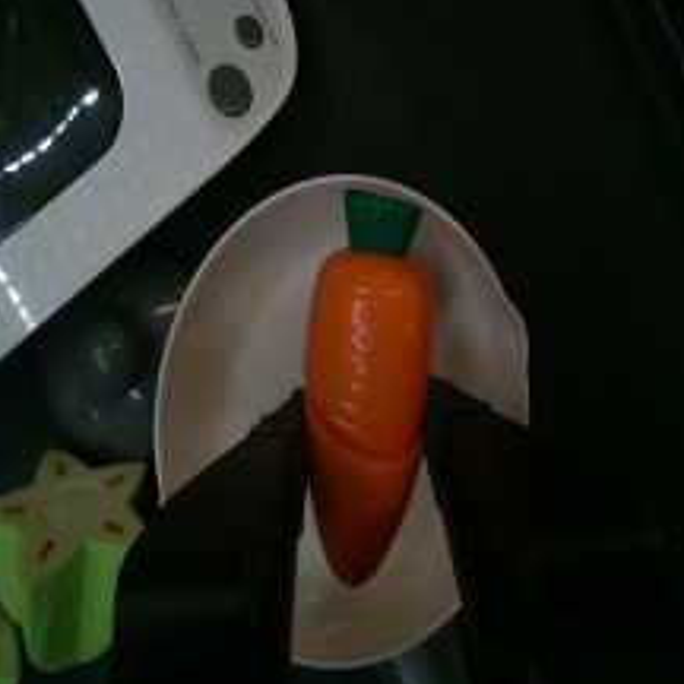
> How far is point (64,229) from where the picture was taken in m?
0.142 metres
> How far is point (144,169) from where the picture was taken in m?
0.144 metres
> How far is point (131,178) from where the picture was taken in m?
0.144 metres
> How far is point (106,226) from where the picture was taken in m?
0.143 metres
> How far is point (7,305) from where the picture was taken in m?
0.140 metres
> How far is point (68,289) from where the picture was taken in m?
0.143 metres
